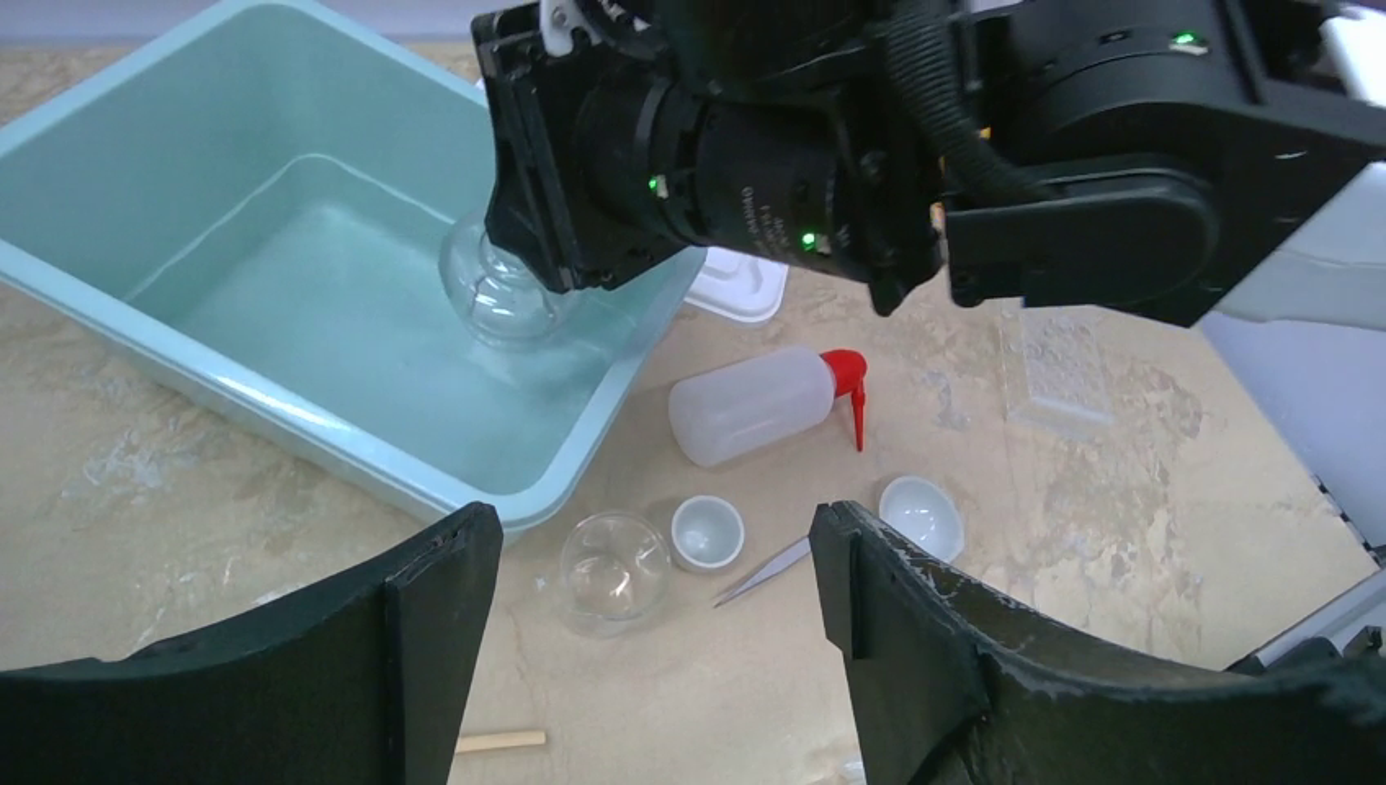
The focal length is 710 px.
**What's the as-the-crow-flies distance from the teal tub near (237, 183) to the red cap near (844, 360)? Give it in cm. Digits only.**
40.4

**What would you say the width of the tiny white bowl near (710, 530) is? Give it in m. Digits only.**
0.045

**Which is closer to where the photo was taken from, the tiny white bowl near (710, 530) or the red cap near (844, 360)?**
tiny white bowl

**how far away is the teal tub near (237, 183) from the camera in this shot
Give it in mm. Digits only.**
416

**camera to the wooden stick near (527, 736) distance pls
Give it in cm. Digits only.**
36.9

